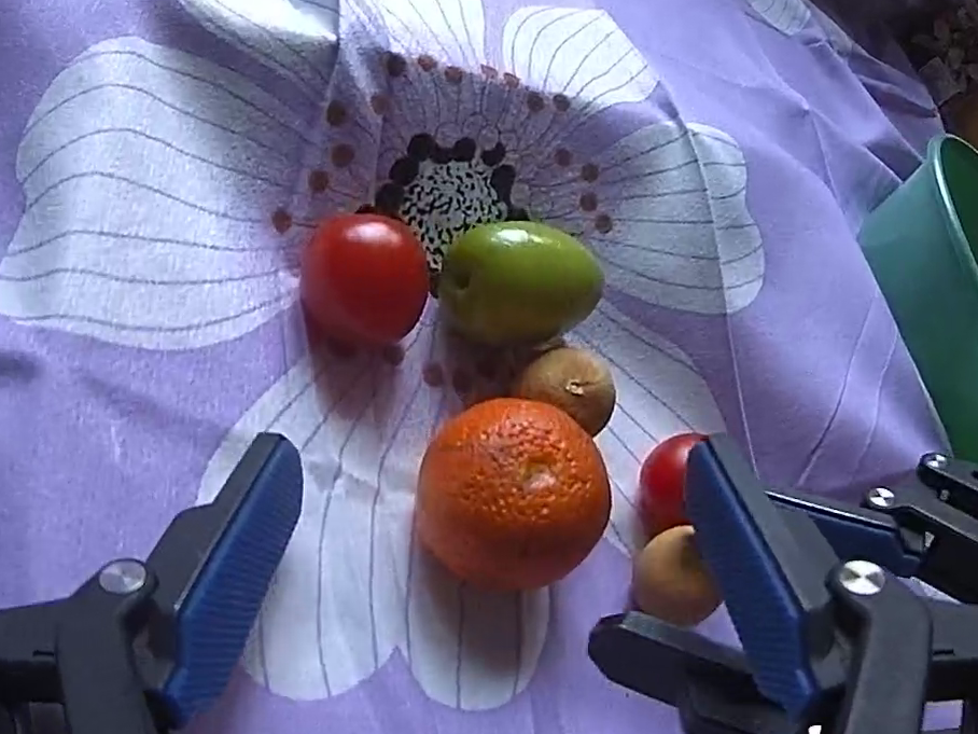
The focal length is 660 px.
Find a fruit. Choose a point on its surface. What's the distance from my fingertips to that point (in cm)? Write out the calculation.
Where the fingertips would meet: at (503, 447), depth ≈ 13.1 cm
Fruit: at (514, 509), depth ≈ 12.3 cm
Forward = object depth - fingertip depth = 12.3 - 13.1 = -0.8 cm
Right of the fingertips ≈ 0.2 cm
Down from the fingertips ≈ 1.0 cm
Total distance = √(forward² + right² + down²) = √((-0.8)² + 0.2² + 1.0²) = 1.3 cm
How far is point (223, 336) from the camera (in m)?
0.130
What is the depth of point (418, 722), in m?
0.109
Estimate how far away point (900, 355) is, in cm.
22.2
